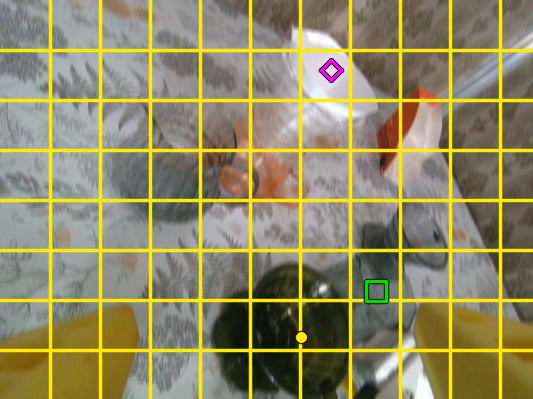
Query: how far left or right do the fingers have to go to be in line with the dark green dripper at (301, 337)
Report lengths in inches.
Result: right 1.1 inches
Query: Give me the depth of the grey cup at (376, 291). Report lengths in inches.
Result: 12.3 inches
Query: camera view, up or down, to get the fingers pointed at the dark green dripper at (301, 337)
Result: down
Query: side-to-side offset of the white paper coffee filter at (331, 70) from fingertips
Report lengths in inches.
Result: right 2.2 inches
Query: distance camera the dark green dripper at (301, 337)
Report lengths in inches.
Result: 12.0 inches
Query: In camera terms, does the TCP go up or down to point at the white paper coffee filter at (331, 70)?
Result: up
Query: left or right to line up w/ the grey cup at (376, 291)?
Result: right
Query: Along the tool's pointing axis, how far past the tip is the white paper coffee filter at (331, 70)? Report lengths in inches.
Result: 10.2 inches
